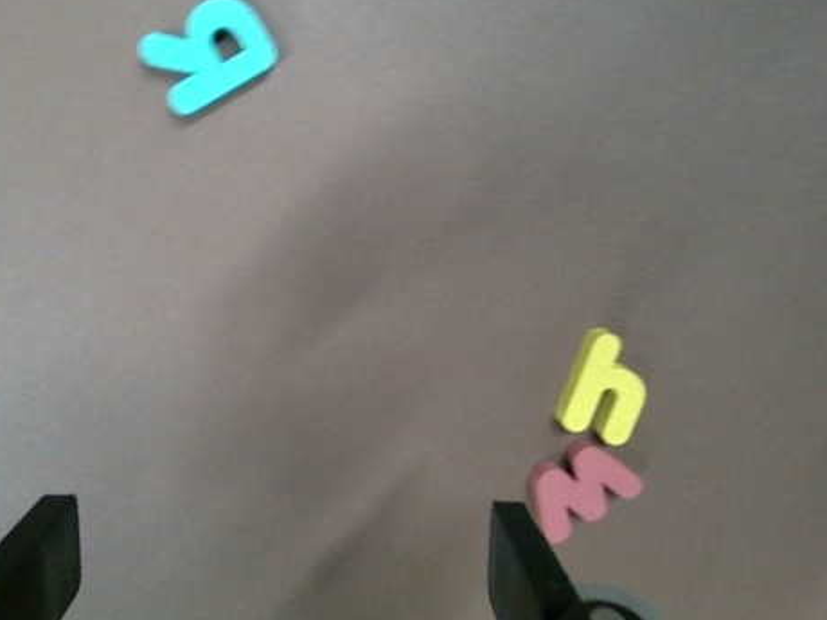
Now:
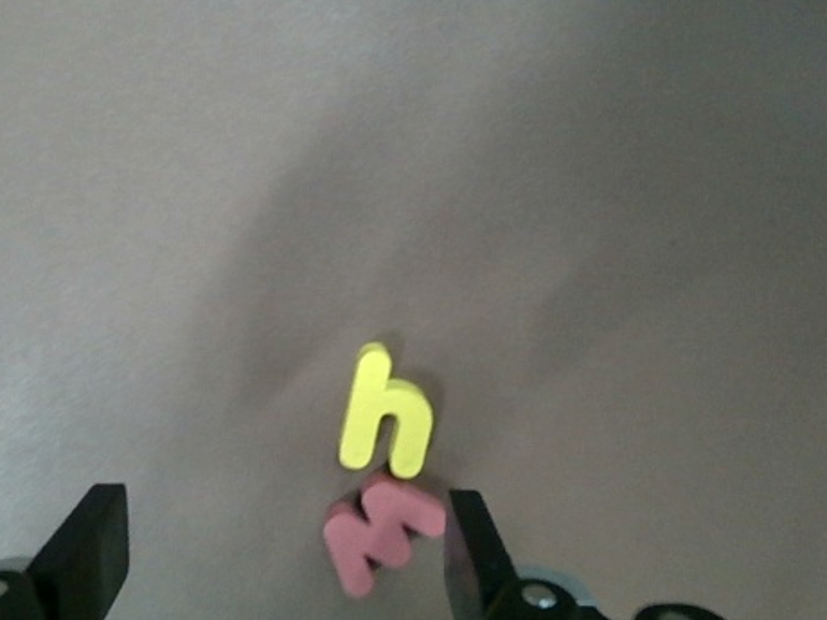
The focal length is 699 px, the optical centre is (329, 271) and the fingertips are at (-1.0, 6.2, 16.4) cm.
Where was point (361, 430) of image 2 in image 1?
[584, 399]
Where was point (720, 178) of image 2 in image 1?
out of view
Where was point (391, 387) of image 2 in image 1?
[616, 366]
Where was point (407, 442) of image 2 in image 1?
[621, 415]
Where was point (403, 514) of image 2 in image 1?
[606, 476]
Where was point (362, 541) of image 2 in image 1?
[567, 495]
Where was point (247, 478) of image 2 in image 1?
[479, 412]
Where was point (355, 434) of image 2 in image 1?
[578, 402]
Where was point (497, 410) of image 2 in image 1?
[704, 396]
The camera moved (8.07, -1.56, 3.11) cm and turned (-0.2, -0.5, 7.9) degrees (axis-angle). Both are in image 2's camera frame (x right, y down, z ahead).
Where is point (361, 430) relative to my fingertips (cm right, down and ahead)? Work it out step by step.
Same point in image 1: (584, 399)
Lens distortion: small
Without the rotation = (584, 399) rotated by (0.2, 0.5, -7.9) degrees = (606, 360)
Parallax in x = 606 - 361 = 245 px
Pixels from centre = 606 - 329 = 277 px
Depth = (focal length × move right - pixels from centre × move ahead) / parallax = (699 × 8.07 - 277 × 3.11) / 245 = (5640.93 - 861.47) / 245 = 4779.46 / 245 = 19.5 cm
Right of the camera = (x - centre x) × depth / focal length = (361 - 329) × 19.5 / 699 = 0.9 cm
Down from the camera = (y - centre y) × depth / focal length = (430 - 271) × 19.5 / 699 = 4.4 cm
From the fingertips = (right, down, depth) - fingertips = (0.9, 4.4, 19.5) - (-1.0, 6.2, 16.4) = (1.9, -1.8, 3.1) cm
Between the fingers? no
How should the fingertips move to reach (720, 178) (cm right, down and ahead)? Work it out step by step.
Same point in image 1: out of view, so can't triangulate
Depth ≈ 19.1 cm
Right of the camera = (x - centre x) × depth / focal length = (720 - 329) × 19.1 / 699 = 10.7 cm
Down from the camera = (y - centre y) × depth / focal length = (178 - 271) × 19.1 / 699 = -2.5 cm
From the fingertips = (right, down, depth) - fingertips = (10.7, -2.5, 19.1) - (-1.0, 6.2, 16.4) = (11.7, -8.7, 2.7) cm
Between the fingers? no
